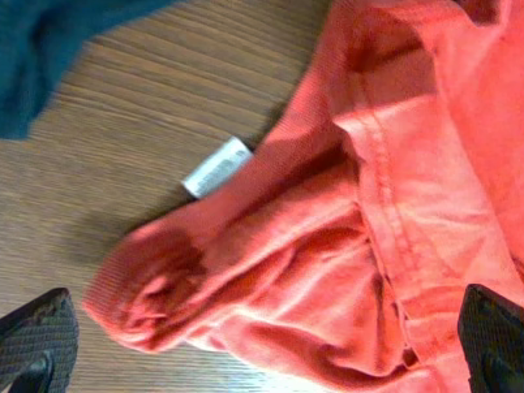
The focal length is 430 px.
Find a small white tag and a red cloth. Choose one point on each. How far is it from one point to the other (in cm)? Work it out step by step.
Small white tag: pixel (222, 164), depth ≈ 19.9 cm
Red cloth: pixel (413, 167), depth ≈ 17.6 cm
Gap across the image ≈ 8.2 cm
Depth gap = 19.9 − 17.6 = 2.3 cm
Distance = √(gap across the image² + depth gap²) = √(8.2² + 2.3²) = 8.5 cm
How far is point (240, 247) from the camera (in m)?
0.190
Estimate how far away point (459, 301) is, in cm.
22.1
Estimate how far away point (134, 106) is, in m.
0.183
